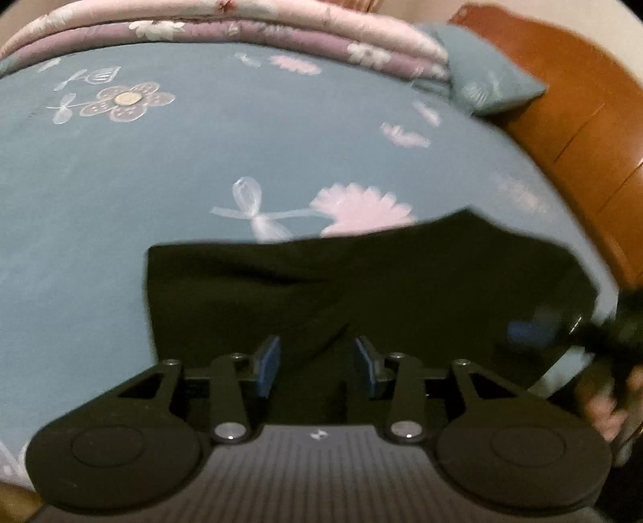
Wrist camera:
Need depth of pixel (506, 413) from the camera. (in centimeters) 6.0
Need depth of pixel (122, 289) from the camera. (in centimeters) 22.0
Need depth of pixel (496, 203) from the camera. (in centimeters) 53.2
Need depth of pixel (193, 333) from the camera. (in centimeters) 20.7
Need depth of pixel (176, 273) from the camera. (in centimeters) 23.0
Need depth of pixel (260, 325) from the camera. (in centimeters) 22.7
